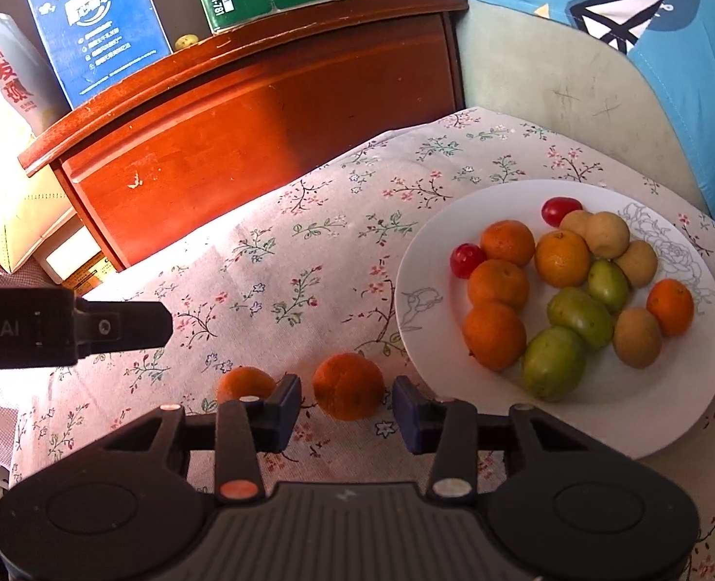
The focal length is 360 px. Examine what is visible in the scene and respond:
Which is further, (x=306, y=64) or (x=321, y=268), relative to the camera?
(x=306, y=64)

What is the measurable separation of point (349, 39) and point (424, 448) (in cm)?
35.9

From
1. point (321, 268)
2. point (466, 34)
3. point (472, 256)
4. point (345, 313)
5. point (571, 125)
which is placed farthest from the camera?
point (466, 34)

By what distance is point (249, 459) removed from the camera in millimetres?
65

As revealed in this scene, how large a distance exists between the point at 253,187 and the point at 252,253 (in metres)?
0.106

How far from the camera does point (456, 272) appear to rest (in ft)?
0.655

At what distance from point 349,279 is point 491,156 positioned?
18.6 cm

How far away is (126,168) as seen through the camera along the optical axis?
0.912ft

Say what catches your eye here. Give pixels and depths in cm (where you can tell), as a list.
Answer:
- white plate (685, 409)
- orange (348, 386): 15.5 cm
- flowered tablecloth (301, 244): 27.9 cm

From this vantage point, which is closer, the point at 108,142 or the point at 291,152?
the point at 108,142

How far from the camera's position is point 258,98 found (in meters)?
0.301

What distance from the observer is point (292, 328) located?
0.708 ft

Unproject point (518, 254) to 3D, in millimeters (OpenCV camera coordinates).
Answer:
(88, -20, 182)

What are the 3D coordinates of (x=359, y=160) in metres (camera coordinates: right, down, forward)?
(0.003, -0.131, 0.349)

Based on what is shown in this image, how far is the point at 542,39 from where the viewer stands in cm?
25.0

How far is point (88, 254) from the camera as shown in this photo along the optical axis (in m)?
0.402

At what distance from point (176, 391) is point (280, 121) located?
0.264 metres

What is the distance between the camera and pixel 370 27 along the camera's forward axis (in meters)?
0.295
